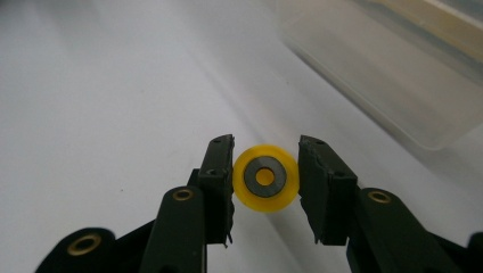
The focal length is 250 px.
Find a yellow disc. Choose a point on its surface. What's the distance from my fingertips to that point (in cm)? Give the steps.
Where the fingertips would meet: pixel (260, 150), depth ~ 11.2 cm
Yellow disc: pixel (270, 204), depth ~ 8.5 cm
Ahead = object depth - fingertip depth = 8.5 - 11.2 = -2.7 cm
Right of the fingertips ~ 0.1 cm
Down from the fingertips ~ 1.7 cm
Straight-line distance = sqrt(ahead**2 + right**2 + down**2) = sqrt((-2.7)**2 + 0.1**2 + 1.7**2) = 3.2 cm
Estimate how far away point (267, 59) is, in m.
0.18
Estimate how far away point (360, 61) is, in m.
0.17
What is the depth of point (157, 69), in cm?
19.1
